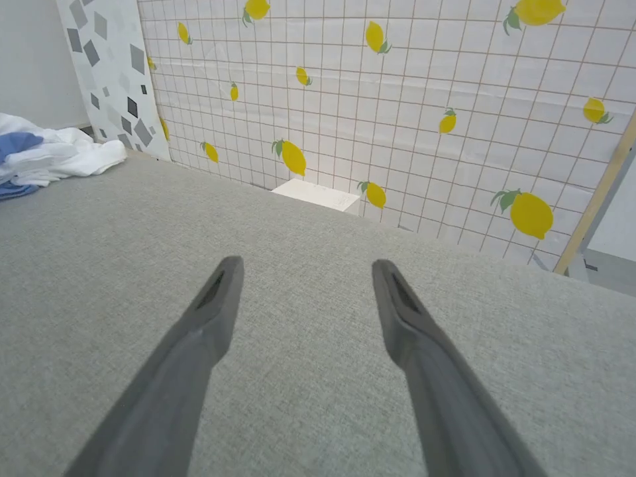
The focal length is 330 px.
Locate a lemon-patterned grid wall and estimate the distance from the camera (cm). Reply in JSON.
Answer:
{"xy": [435, 100], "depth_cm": 69.1}

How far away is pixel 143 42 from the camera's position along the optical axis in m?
1.023

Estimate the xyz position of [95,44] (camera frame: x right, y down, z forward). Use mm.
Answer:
(-845, -740, 1147)

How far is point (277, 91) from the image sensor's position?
0.871 meters

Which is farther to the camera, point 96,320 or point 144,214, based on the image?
point 144,214

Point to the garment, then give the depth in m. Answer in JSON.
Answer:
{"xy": [25, 156], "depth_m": 0.324}

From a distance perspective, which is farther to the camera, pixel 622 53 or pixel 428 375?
pixel 622 53

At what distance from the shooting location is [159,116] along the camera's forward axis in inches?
45.81

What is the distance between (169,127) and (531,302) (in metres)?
1.252

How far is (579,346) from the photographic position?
0.196m

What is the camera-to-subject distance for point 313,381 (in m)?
0.164

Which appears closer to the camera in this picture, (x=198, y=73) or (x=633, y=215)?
(x=633, y=215)

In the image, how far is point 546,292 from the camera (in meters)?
0.242

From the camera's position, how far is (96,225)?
0.936 feet

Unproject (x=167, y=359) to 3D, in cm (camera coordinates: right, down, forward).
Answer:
(-3.2, 2.6, 6.7)

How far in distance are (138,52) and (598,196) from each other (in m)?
1.333

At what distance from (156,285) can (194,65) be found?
0.980 metres

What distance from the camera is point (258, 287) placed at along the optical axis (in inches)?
8.74

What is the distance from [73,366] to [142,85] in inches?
49.31
